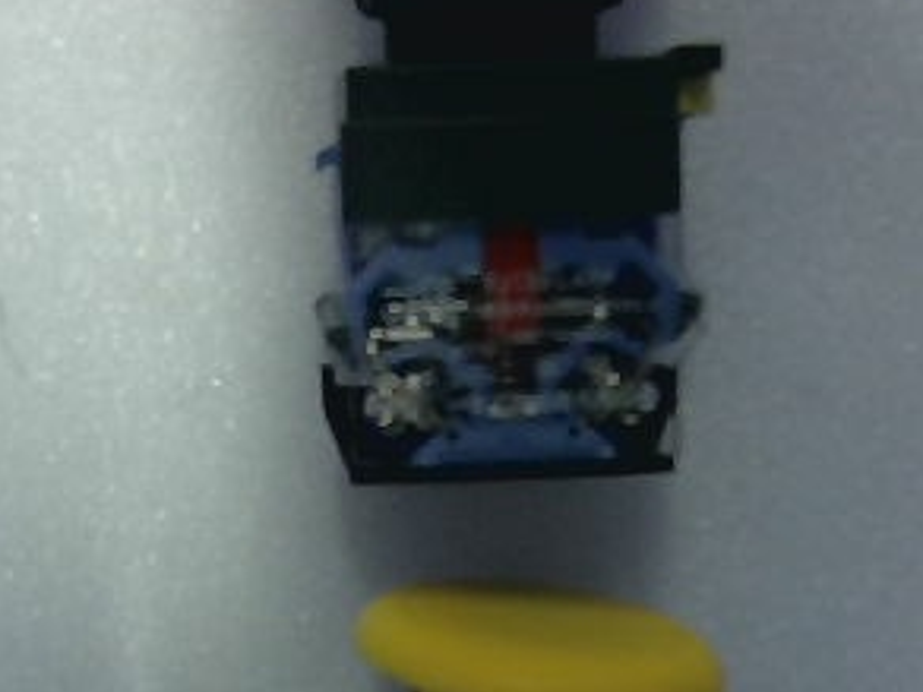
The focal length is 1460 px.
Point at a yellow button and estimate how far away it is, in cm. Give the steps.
Pixel: (548, 655)
Endpoints: (357, 635), (722, 672)
Apparent size = √((722 − 357)² + (672 − 635)²) = 367 px
Physical size ≈ 3.9 cm
Distance = focal length × physical size / apparent size = 1460 × 3.9 / 367 = 15.5 cm
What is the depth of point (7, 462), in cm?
17.8
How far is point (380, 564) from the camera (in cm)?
18.0
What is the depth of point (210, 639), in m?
0.181
